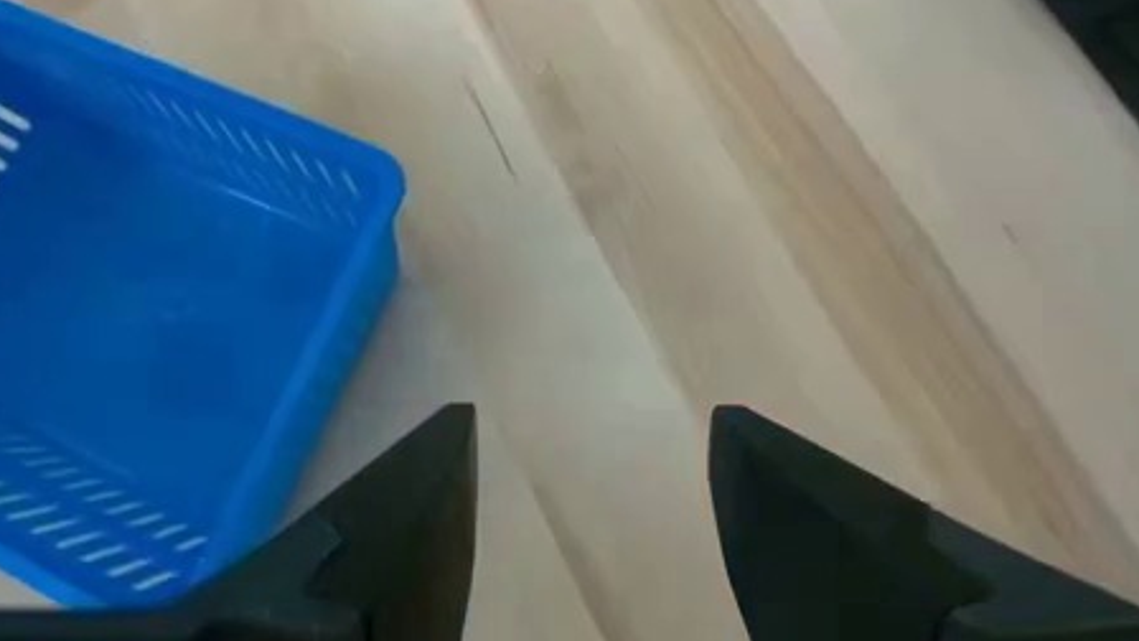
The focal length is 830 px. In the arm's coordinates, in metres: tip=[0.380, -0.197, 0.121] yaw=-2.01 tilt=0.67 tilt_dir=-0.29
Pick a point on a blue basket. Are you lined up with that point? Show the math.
Blue basket: at (47, 278)
Going straight down, the gripper lands at: (610, 498)
Gap right in the picture ≈ -0.165 m
Gap up in the picture ≈ 0.064 m
Picture right, in the arm's axes = (cos(yaw), sin(yaw)) = (cos(-2.01), sin(-2.01)) = (-0.425, -0.905)
Picture up, in the arm's axes = (-sin(yaw), cos(yaw)) = (0.905, -0.425)
Move = gap right × picture right + gap up × picture up = -0.165 × (-0.425, -0.905) + 0.064 × (0.905, -0.425) = (0.128, 0.122) m
New position = tip + move = (0.380, -0.197) + (0.128, 0.122) = (0.508, -0.075) m
Length of the move = √(0.128² + 0.122²) = 0.177 m
Lined up (within 0.02 m)? 0.177 ≥ 0.02, so no
